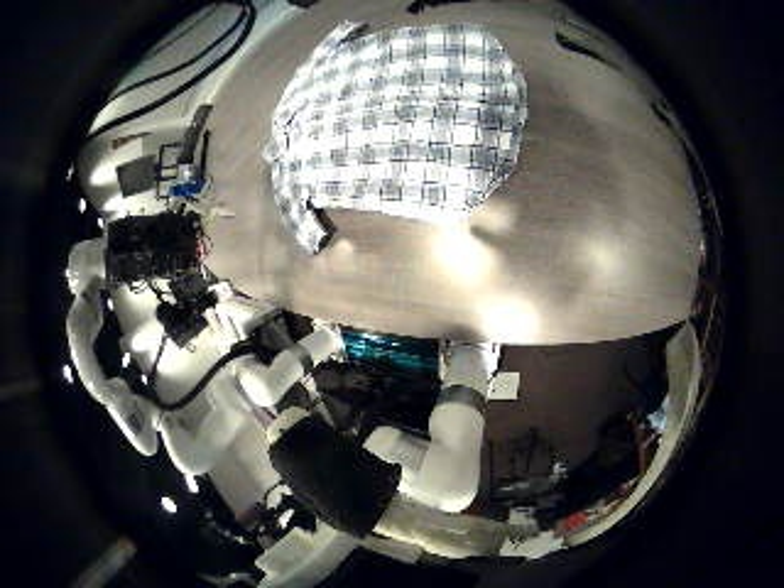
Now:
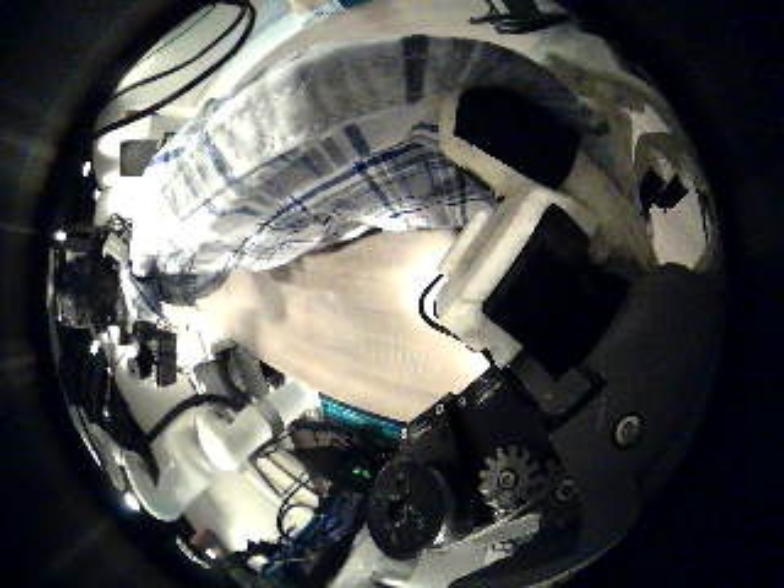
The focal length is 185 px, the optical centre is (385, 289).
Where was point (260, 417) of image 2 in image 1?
[294, 359]
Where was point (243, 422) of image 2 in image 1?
[279, 365]
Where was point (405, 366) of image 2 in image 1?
[399, 284]
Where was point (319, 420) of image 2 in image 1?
[342, 361]
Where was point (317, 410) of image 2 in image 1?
[340, 352]
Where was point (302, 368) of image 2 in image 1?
[325, 307]
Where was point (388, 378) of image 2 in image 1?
[389, 297]
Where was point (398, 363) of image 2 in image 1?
[394, 283]
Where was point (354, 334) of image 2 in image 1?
[360, 266]
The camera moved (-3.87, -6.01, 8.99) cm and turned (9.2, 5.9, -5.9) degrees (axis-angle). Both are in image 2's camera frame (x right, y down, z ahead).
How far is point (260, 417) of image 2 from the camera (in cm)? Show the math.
Same point in image 1: (294, 359)
Lens distortion: too large to triangulate
Depth by eye: about 32.3 cm
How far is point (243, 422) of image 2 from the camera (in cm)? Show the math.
Same point in image 1: (279, 365)
Lens distortion: too large to triangulate
Depth by eye: about 28.9 cm
